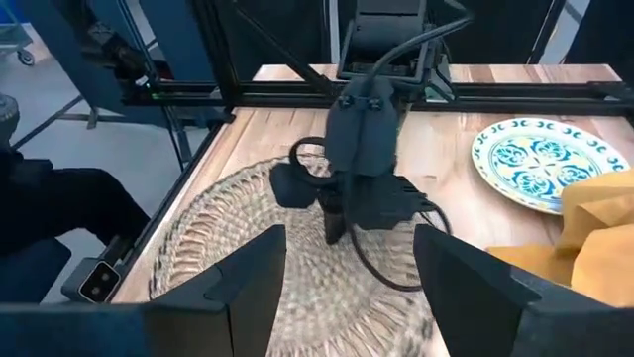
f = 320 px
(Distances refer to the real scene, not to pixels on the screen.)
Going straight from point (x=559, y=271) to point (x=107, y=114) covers 2.468 meters.
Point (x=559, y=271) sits 0.365 meters from the camera.
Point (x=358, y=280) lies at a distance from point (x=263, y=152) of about 0.293 meters.
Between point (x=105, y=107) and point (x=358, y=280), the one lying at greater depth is point (x=105, y=107).
